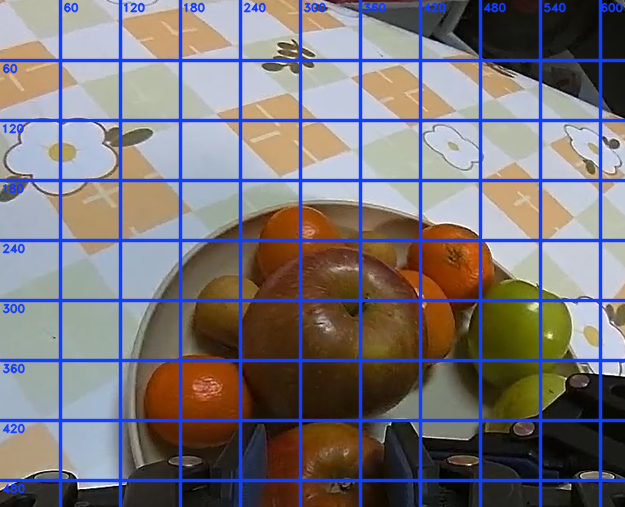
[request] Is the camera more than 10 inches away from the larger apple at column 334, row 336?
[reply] No
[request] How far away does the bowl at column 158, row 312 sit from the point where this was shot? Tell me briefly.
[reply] About 8.4 inches.
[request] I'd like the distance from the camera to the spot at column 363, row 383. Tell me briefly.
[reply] 7.2 inches or so.
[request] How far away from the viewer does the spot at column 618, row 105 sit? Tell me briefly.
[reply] 50.5 inches.
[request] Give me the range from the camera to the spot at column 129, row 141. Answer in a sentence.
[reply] It's 11.8 inches away.
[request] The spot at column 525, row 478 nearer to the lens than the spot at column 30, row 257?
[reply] Yes
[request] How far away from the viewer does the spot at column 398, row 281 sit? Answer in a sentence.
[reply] Its depth is about 8.0 inches.
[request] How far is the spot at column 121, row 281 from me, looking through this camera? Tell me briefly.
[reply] Around 9.7 inches.
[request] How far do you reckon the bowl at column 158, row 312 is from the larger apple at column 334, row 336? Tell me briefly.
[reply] Roughly 2.7 inches in a straight line.
